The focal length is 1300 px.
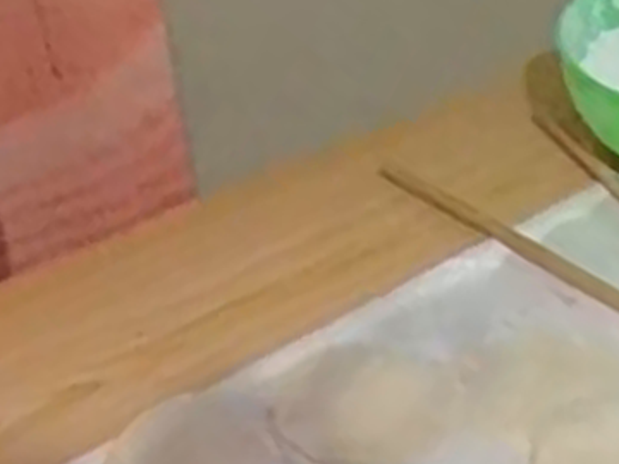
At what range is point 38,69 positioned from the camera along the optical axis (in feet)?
2.12

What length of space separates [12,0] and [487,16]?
0.51 m

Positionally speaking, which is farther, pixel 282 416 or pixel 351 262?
pixel 351 262

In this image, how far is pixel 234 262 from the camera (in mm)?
581

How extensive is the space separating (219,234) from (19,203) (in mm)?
138

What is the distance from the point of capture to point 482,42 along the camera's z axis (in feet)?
3.45

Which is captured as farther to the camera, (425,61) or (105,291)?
(425,61)

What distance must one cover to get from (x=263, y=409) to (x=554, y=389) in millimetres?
111

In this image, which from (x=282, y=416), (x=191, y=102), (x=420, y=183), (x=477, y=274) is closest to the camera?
(x=282, y=416)

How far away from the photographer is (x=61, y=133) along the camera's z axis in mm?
670

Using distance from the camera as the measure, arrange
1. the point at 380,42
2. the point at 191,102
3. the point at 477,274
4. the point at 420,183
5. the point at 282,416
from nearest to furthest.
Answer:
the point at 282,416 < the point at 477,274 < the point at 420,183 < the point at 191,102 < the point at 380,42

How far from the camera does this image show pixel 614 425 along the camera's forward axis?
47.6 centimetres

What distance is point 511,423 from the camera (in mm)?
482

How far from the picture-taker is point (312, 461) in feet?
1.55

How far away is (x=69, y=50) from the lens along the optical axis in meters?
0.65

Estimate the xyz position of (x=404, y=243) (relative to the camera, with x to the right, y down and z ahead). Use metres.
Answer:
(0.042, 0.005, 0.578)

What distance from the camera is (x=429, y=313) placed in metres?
0.53

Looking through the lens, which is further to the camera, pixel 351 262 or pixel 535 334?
pixel 351 262

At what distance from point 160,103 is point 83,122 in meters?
0.04

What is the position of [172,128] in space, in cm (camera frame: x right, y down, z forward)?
(-7.2, -5.4, 67.7)

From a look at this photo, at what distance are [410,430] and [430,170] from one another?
0.19 m

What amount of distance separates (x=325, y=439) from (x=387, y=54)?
57.2 cm

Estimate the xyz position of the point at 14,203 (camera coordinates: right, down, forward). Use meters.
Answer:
(-0.157, -0.015, 0.685)
